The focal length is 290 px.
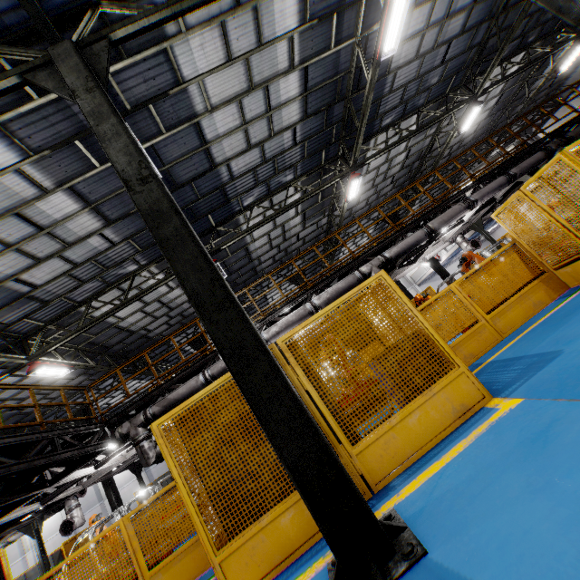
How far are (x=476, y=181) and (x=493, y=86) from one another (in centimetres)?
715

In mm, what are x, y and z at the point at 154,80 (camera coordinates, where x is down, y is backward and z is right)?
(-4996, -6906, -3227)

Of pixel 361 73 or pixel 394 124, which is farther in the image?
pixel 394 124

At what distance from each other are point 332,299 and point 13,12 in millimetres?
9181

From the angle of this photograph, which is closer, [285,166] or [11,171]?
[11,171]

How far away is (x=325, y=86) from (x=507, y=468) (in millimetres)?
11361

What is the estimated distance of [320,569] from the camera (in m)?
2.85

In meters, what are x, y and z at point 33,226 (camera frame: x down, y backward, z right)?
(-1.78, -8.06, -7.12)

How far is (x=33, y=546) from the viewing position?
28.0m

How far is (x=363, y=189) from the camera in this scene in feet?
59.5

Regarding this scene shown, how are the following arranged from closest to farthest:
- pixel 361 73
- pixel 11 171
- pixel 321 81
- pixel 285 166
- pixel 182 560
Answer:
1. pixel 182 560
2. pixel 11 171
3. pixel 321 81
4. pixel 361 73
5. pixel 285 166

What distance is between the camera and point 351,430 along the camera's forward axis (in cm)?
380

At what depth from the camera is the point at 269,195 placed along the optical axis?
42.3 ft

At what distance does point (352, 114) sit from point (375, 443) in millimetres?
11438

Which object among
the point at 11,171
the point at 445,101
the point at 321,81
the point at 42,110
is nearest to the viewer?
the point at 42,110

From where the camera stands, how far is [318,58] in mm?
8852

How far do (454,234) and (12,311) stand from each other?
63.2ft

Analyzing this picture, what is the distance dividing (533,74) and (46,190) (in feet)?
88.6

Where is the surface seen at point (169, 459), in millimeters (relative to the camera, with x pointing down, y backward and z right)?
(2198, -3752, -1554)

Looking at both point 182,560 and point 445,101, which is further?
point 445,101

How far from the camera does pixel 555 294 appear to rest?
6.30 m

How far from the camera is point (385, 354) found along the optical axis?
13.5ft

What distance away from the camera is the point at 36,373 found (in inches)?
440
